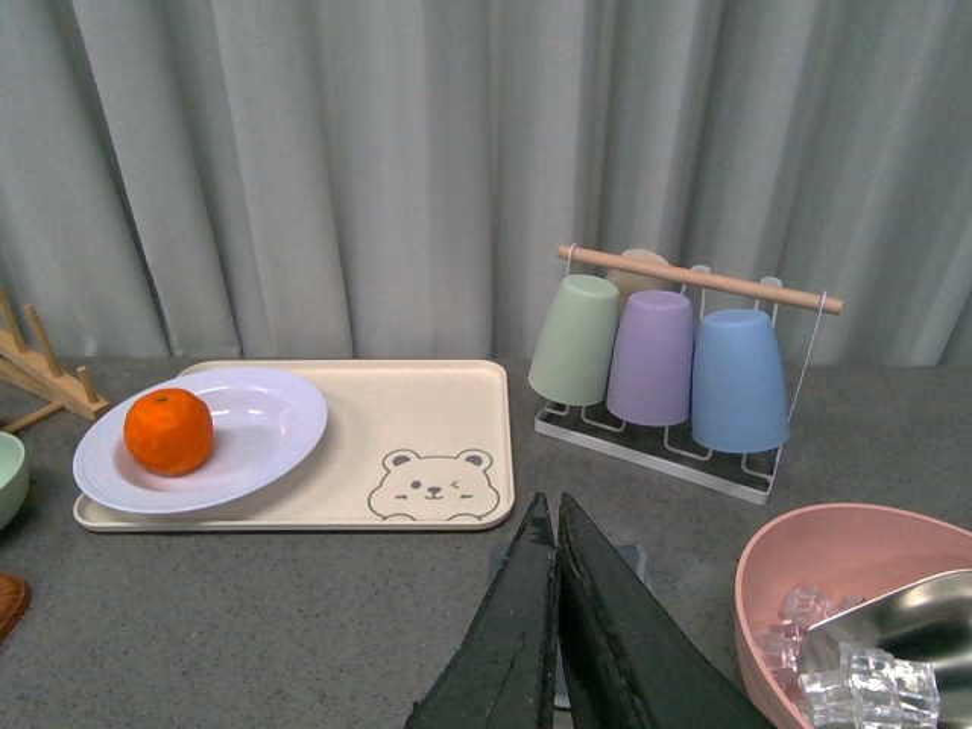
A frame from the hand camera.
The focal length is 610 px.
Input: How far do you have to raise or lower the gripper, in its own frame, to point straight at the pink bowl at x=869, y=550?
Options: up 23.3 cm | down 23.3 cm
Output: down 23.3 cm
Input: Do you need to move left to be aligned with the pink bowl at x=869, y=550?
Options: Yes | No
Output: No
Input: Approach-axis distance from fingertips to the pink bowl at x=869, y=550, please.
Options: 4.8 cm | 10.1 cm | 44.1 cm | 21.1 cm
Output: 21.1 cm
